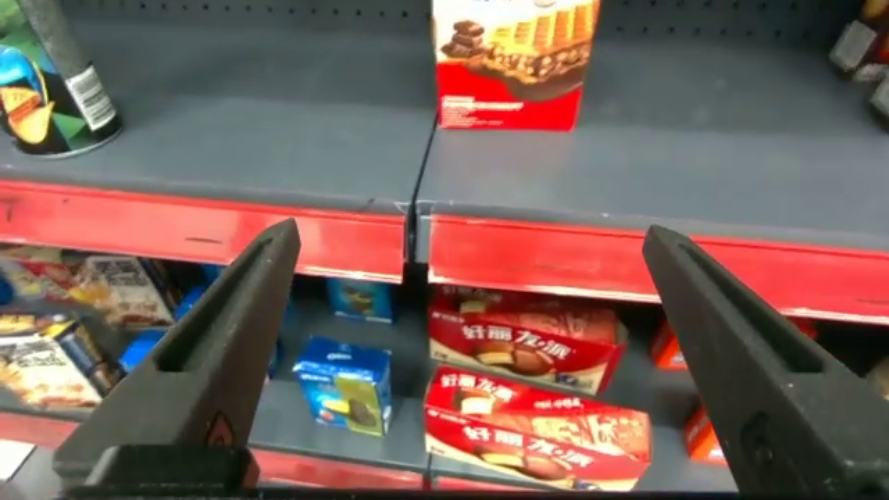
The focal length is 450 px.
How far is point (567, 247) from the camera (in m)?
0.257
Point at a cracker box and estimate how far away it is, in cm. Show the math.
Location: (560, 439)
Edge pixels: (425, 407), (647, 462)
Size in pixels = √((647 − 425)² + (462 − 407)²) = 229 px
Actual size ≈ 23.0 cm
Depth = focal length × actual size / size in pixels = 450 × 23.0 / 229 = 45.2 cm
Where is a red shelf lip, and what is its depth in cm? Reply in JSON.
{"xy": [161, 227], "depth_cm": 28.8}
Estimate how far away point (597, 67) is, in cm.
39.4
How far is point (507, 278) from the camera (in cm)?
26.5
